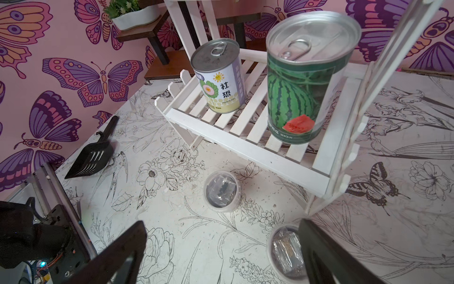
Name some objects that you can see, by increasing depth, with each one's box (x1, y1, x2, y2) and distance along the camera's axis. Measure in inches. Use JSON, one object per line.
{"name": "watermelon tin can", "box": [266, 11, 361, 144], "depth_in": 5.3}
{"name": "white wooden rack", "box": [155, 0, 443, 216], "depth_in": 7.2}
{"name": "watermelon tin can", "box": [190, 38, 245, 113], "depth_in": 8.8}
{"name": "clear plastic cup", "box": [203, 171, 241, 213], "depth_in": 11.3}
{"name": "brown wooden shelf", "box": [117, 9, 169, 42], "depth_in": 18.7}
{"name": "white plant pot", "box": [112, 4, 160, 31], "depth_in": 18.8}
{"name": "black slotted spatula", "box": [65, 116, 119, 179], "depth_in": 19.2}
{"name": "brown wooden shelf", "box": [144, 50, 195, 80], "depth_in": 24.9}

